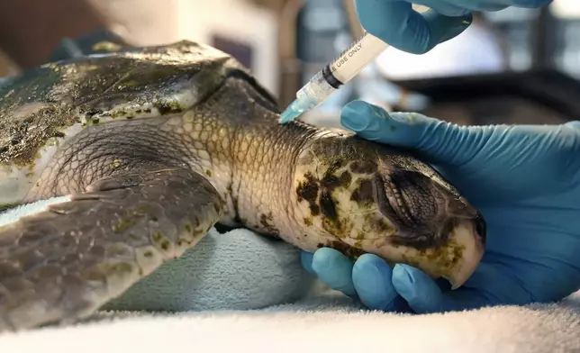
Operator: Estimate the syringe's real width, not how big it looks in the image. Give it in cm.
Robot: 1.2 centimetres
